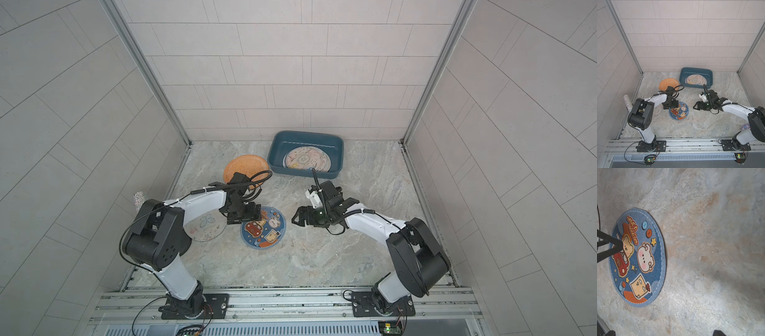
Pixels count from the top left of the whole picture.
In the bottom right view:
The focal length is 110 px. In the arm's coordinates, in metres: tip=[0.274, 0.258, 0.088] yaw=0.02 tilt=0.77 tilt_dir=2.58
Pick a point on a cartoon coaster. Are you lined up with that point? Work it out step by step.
Cartoon coaster: pixel (637, 257)
Where the gripper would land, going straight down: (700, 306)
Gap right in the image ≈ -0.127 m
Gap up in the image ≈ 0.062 m
Image right, in the arm's axes = (cos(yaw), sin(yaw)) = (cos(0.02), sin(0.02)) = (1.000, 0.020)
Image up, in the arm's axes = (-sin(yaw), cos(yaw)) = (-0.020, 1.000)
Move = gap right × image right + gap up × image up = -0.127 × (1.000, 0.020) + 0.062 × (-0.020, 1.000) = (-0.128, 0.059) m
Goal = tip + move = (0.274, 0.258) + (-0.128, 0.059) = (0.146, 0.317) m
Length of the move = √((-0.128)² + 0.059²) = 0.141 m
Lined up (within 0.02 m)? 0.141 ≥ 0.02, so no
